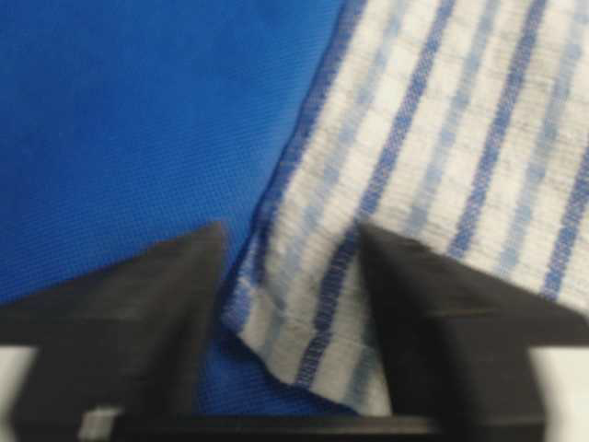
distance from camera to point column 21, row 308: 0.095 m
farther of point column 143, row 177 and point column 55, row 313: point column 143, row 177
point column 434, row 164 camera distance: 0.172 m
